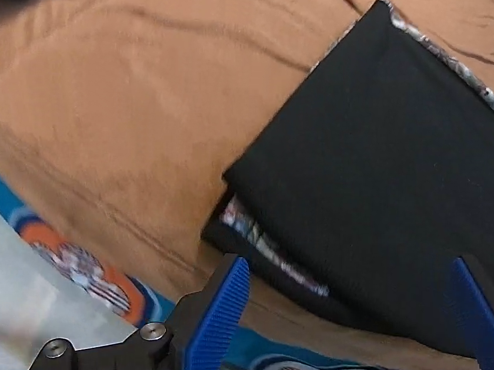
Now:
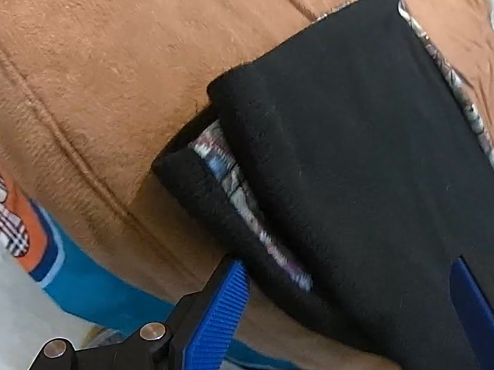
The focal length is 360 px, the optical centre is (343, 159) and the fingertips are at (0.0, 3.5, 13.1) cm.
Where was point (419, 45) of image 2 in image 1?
[420, 49]
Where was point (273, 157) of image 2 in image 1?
[277, 212]
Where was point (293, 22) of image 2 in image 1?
[289, 82]
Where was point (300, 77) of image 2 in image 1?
[301, 132]
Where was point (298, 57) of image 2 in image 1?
[297, 115]
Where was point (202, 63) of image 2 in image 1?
[220, 150]
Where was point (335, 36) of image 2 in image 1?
[331, 77]
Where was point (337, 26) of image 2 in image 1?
[331, 66]
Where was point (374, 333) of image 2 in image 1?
[396, 321]
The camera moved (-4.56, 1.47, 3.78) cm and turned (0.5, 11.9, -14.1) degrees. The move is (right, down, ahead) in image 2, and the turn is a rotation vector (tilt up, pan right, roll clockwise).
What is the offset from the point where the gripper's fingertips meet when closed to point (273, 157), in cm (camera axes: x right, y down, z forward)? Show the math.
Same point in image 1: (277, 212)
Lens distortion: small
Without the rotation = (277, 212) rotated by (-0.5, -11.9, 14.1) degrees = (184, 190)
Shift in x = 184 − 273 = -89 px
Pixels from centre = 184 − 343 = -159 px
Depth = (focal length × move right − pixels from centre × move ahead) ÷ shift = (360 × (-4.56) − (-159) × 3.78) ÷ (-89) = (-1641.6 − (-601.02)) ÷ (-89) = -1040.58 ÷ (-89) = 11.7 cm
Right of the camera = (x − centre x) × depth ÷ focal length = (273 − 343) × 11.7 ÷ 360 = -2.3 cm
Down from the camera = (y − centre y) × depth ÷ focal length = (157 − 159) × 11.7 ÷ 360 = -0.1 cm
From the fingertips = (right, down, depth) − fingertips = (-2.3, -0.1, 11.7) − (0.0, 3.5, 13.1) = (-2.3, -3.6, -1.4) cm
Between the fingers? no
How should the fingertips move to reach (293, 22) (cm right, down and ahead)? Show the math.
Same point in image 1: (289, 82)
Lens distortion: small
Without the rotation = (289, 82) rotated by (-0.5, -11.9, 14.1) degrees = (231, 61)
Shift in x = 231 − 293 = -62 px
Pixels from centre = 231 − 343 = -112 px
Depth = (focal length × move right − pixels from centre × move ahead) ÷ shift = (360 × (-4.56) − (-112) × 3.78) ÷ (-62) = (-1641.6 − (-423.36)) ÷ (-62) = -1218.24 ÷ (-62) = 19.6 cm
Right of the camera ≈ -2.9 cm
Down from the camera ≈ -8.0 cm
From the fingertips = (right, down, depth) − fingertips = (-2.9, -8.0, 19.6) − (0.0, 3.5, 13.1) = (-2.9, -11.5, 6.5) cm
Between the fingers? no
